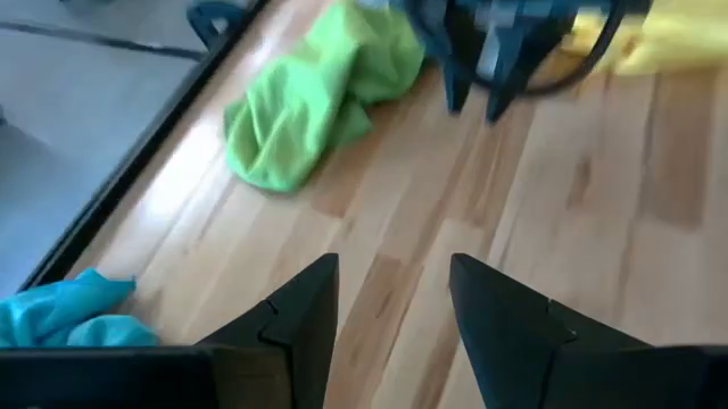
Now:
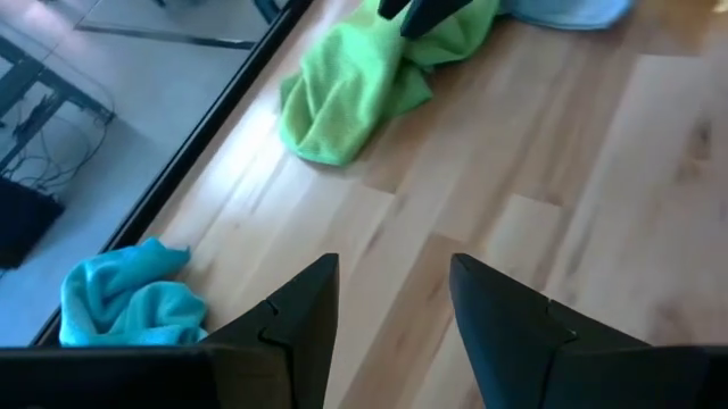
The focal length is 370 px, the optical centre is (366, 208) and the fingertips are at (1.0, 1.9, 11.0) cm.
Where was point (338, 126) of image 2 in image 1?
[286, 154]
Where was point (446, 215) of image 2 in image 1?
[390, 237]
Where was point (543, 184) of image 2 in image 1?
[469, 210]
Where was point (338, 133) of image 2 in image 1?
[286, 161]
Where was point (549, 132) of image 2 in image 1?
[472, 164]
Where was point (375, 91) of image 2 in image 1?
[322, 122]
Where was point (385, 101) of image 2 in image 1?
[330, 132]
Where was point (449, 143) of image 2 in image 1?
[389, 173]
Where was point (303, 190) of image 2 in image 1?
[253, 215]
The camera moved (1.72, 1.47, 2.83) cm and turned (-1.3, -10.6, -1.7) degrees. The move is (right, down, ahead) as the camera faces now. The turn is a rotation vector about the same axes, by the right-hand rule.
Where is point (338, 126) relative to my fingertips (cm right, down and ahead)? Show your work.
Same point in image 1: (286, 154)
Lens distortion: small
Without the rotation = (286, 154) rotated by (1.3, 10.6, 1.7) degrees = (357, 145)
Disparity in x = 357 - 338 = 19 px
Pixels from centre = 357 - 366 = -9 px
Depth = (focal length * move right - pixels from centre * move ahead) / disparity = (370 * 1.72 - (-9) * 2.83) / 19 = (636.4 - (-25.47)) / 19 = 661.87 / 19 = 34.8 cm
Right of the camera = (x - centre x) * depth / focal length = (338 - 366) * 34.8 / 370 = -2.6 cm
Down from the camera = (y - centre y) * depth / focal length = (126 - 208) * 34.8 / 370 = -7.7 cm
From the fingertips = (right, down, depth) - fingertips = (-2.6, -7.7, 34.8) - (1.0, 1.9, 11.0) = (-3.6, -9.6, 23.8) cm
Between the fingers? no
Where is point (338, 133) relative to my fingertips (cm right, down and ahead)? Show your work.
Same point in image 1: (286, 161)
Lens distortion: small
Without the rotation = (286, 161) rotated by (1.3, 10.6, 1.7) degrees = (357, 152)
Disparity in x = 357 - 338 = 19 px
Pixels from centre = 357 - 366 = -9 px
Depth = (focal length * move right - pixels from centre * move ahead) / disparity = (370 * 1.72 - (-9) * 2.83) / 19 = (636.4 - (-25.47)) / 19 = 661.87 / 19 = 34.8 cm
Right of the camera = (x - centre x) * depth / focal length = (338 - 366) * 34.8 / 370 = -2.6 cm
Down from the camera = (y - centre y) * depth / focal length = (133 - 208) * 34.8 / 370 = -7.1 cm
From the fingertips = (right, down, depth) - fingertips = (-2.6, -7.1, 34.8) - (1.0, 1.9, 11.0) = (-3.6, -9.0, 23.8) cm
Between the fingers? no
